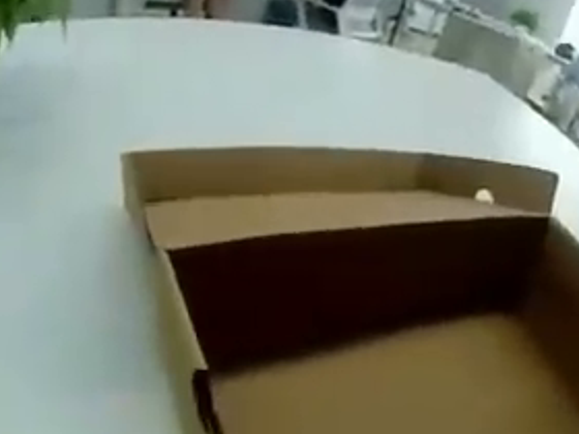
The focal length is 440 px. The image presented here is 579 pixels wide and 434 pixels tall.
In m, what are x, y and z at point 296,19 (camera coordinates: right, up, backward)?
(0.052, 1.302, -2.654)

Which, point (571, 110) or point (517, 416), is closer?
point (517, 416)

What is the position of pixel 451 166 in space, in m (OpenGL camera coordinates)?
(0.157, 0.054, -0.406)

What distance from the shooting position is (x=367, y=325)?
279 mm

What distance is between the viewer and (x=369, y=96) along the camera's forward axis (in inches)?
26.04

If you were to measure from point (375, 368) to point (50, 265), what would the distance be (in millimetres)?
230

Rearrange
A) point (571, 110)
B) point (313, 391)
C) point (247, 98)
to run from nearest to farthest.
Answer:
point (313, 391), point (247, 98), point (571, 110)

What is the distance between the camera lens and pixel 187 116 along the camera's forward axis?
1.569 feet

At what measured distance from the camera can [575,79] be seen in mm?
3354

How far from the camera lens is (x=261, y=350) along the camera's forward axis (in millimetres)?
247

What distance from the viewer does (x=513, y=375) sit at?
27.6 cm

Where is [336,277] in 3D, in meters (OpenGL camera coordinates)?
(0.026, -0.033, -0.239)

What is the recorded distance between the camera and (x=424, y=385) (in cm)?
25.4

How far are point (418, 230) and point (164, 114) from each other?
0.34 m

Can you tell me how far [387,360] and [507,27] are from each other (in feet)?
14.19

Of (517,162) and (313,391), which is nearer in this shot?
(313,391)

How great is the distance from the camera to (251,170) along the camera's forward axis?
1.162 ft

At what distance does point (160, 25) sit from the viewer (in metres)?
0.79

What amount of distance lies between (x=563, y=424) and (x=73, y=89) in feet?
2.05

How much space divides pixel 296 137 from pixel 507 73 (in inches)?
161.04

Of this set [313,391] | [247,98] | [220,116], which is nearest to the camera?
[313,391]

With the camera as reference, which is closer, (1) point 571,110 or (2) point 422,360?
(2) point 422,360

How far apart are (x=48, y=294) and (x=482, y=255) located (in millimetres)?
299
